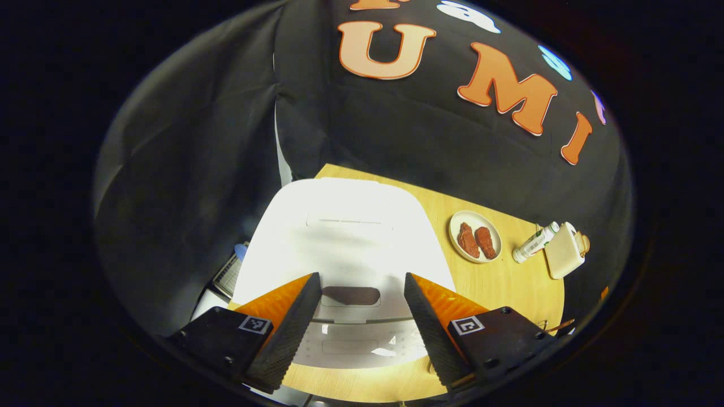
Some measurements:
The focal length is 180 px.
> Determine whether the spot at x=227, y=174 is positioned farther from the camera than the spot at x=224, y=248.
No
> Tell me how far into the scene the spot at x=305, y=82 sits, measured from the camera. Report lengths in millimetres. Just the number.
521
> Let me check the distance from the spot at x=305, y=82 to the spot at x=278, y=143. Report lengths in millimetres. Just the number.
357
> Not the pixel distance, the real one: how far is the spot at x=227, y=174 from the spot at x=224, y=248? Report lengths in millimetres. Just the number.
404
> Which of the spot at x=278, y=143 or the spot at x=429, y=147 is the shorter distance from the camera?
spot at x=429, y=147
